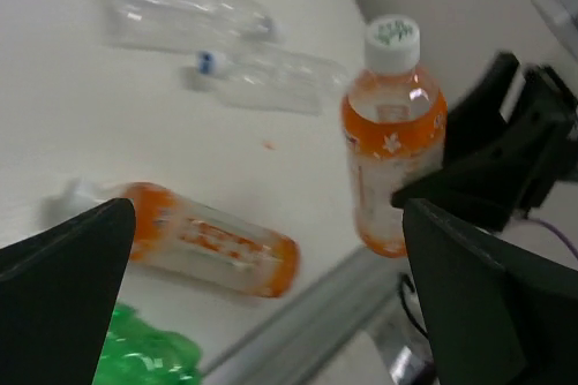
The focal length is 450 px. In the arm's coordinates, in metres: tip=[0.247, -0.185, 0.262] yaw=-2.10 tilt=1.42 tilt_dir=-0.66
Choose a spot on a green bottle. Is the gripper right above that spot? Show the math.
Green bottle: at (147, 368)
Spot straight below the gripper: (49, 310)
Gap right in the image ≈ 0.063 m
Gap up in the image ≈ -0.038 m
Image right, in the arm's axes = (cos(yaw), sin(yaw)) = (cos(-2.10), sin(-2.10)) = (-0.505, -0.863)
Image up, in the arm's axes = (-sin(yaw), cos(yaw)) = (0.863, -0.505)
Move = gap right × image right + gap up × image up = 0.063 × (-0.505, -0.863) + (-0.038) × (0.863, -0.505) = (-0.065, -0.035) m
Target = tip + move = (0.247, -0.185) + (-0.065, -0.035) = (0.182, -0.220) m
Length of the move = √((-0.065)² + (-0.035)²) = 0.074 m
Lined up (within 0.02 m)? 0.074 ≥ 0.02, so no
